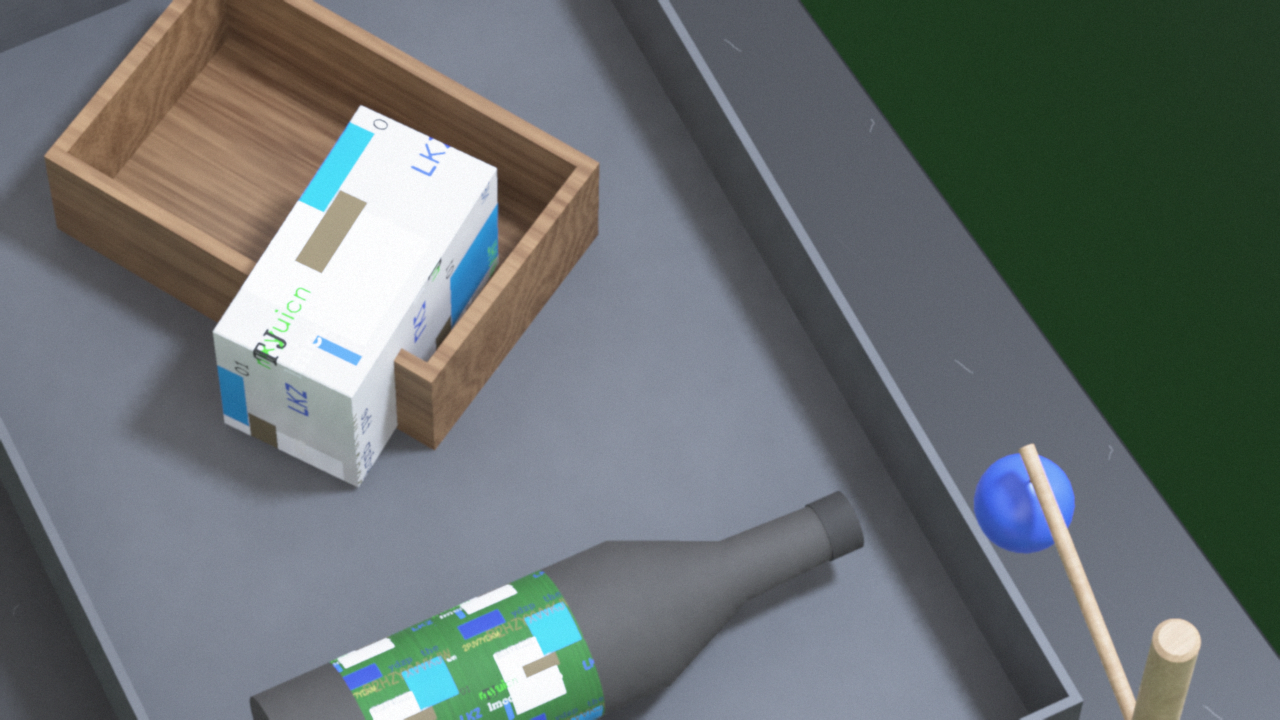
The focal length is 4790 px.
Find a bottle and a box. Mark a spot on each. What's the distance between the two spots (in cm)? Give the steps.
Bottle: pixel (569, 630), depth ≈ 224.7 cm
Box: pixel (356, 293), depth ≈ 230.5 cm
Difference in the image plane ≈ 19.0 cm
Depth difference = 230.5 - 224.7 = 5.8 cm
Distance = √(difference in the image plane² + depth difference²) = √(19.0² + 5.8²) = 19.9 cm
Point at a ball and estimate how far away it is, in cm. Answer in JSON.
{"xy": [1019, 505], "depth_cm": 188.4}
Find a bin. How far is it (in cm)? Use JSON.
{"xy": [256, 140], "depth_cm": 245.6}
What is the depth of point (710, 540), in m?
2.354
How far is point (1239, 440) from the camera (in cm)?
285.0
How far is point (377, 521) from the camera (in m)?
2.356
